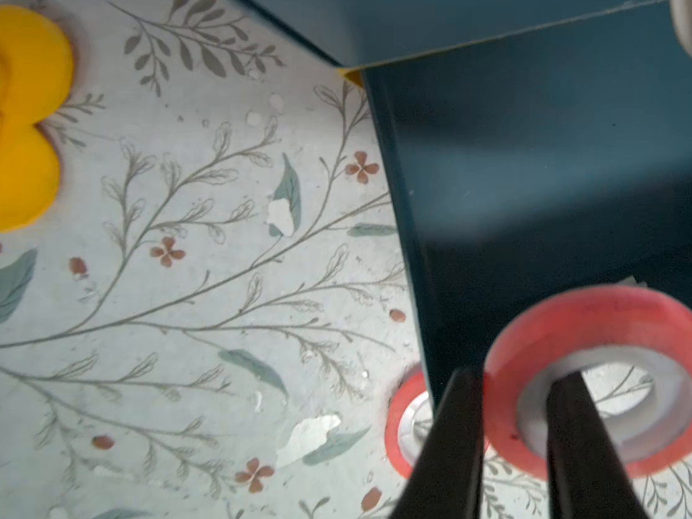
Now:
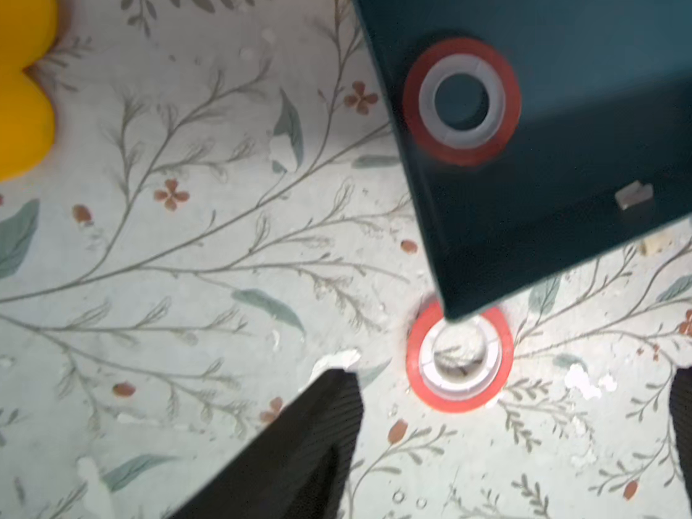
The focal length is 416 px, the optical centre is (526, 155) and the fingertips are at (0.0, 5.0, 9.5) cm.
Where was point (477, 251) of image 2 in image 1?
[465, 325]
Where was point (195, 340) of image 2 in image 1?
[178, 397]
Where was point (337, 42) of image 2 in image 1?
[343, 112]
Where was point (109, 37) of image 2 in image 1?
[121, 95]
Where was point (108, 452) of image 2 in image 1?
[82, 504]
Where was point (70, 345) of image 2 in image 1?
[53, 395]
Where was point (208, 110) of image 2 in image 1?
[211, 171]
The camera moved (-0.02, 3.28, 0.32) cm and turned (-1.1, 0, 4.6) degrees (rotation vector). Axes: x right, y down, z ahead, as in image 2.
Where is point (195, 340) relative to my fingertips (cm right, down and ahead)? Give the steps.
In image 1: (178, 397)
Lens distortion: small
Corrected for the turn = (178, 397) rotated by (1.1, 0, -4.6) degrees = (202, 413)
Parallax in y = 413 − 340 = 73 px
Pixels from centre = 413 − 155 = 258 px
Depth = (focal length × move down − pixels from centre × move ahead) / parallax = (416 × 3.28 − 258 × 0.32) / 73 = (1364.48 − 82.56) / 73 = 1281.92 / 73 = 17.6 cm
Right of the camera ≈ -14.0 cm
Down from the camera ≈ 7.3 cm
Offset = (right, down, depth) − fingertips = (-14.0, 7.3, 17.6) − (0.0, 5.0, 9.5) = (-14.0, 2.3, 8.1) cm
Between the fingers? no
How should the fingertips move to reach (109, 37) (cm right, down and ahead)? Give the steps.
In image 1: (121, 95)
Lens distortion: small
Corrected for the turn = (121, 95) rotated by (1.1, 0, -4.6) degrees = (116, 120)
Parallax in y = 120 − 37 = 83 px
Pixels from centre = 120 − 155 = -35 px
Depth = (focal length × move down − pixels from centre × move ahead) / parallax = (416 × 3.28 − (-35) × 0.32) / 83 = (1364.48 − (-11.2)) / 83 = 1375.68 / 83 = 16.6 cm
Right of the camera ≈ -16.7 cm
Down from the camera ≈ -4.4 cm
Offset = (right, down, depth) − fingertips = (-16.7, -4.4, 16.6) − (0.0, 5.0, 9.5) = (-16.7, -9.4, 7.1) cm
Between the fingers? no
